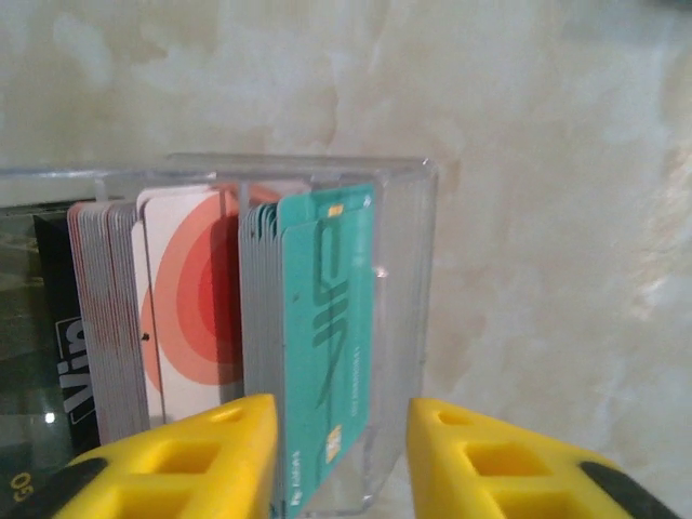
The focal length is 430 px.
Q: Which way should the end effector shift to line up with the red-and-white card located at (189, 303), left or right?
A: left
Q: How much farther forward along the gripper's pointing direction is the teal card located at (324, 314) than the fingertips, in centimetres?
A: 3.0 centimetres
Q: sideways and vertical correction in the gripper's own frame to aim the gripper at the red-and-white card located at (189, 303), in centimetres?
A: 3.6 centimetres left, then 2.0 centimetres up
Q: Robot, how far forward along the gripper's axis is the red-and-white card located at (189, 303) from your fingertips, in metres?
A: 0.015 metres
